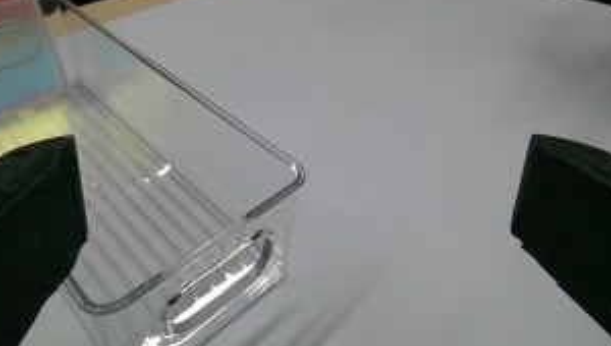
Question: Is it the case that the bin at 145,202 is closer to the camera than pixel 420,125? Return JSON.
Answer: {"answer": true}

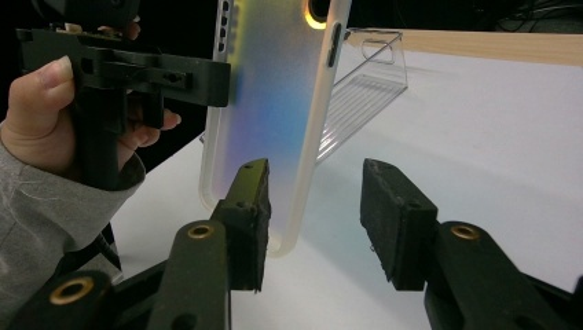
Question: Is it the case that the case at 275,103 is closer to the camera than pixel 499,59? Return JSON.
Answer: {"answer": true}

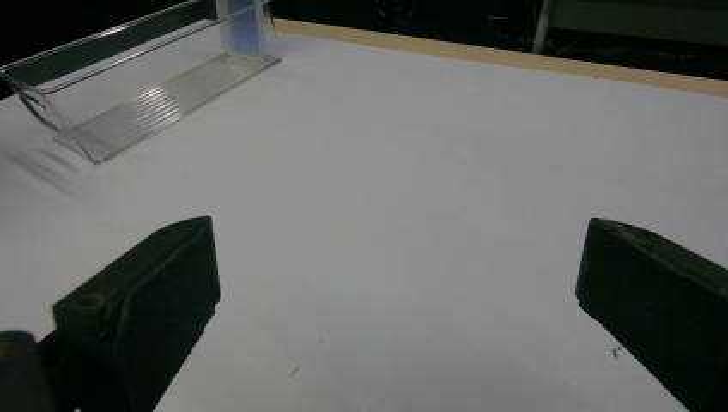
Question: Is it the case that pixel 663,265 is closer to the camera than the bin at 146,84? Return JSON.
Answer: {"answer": true}

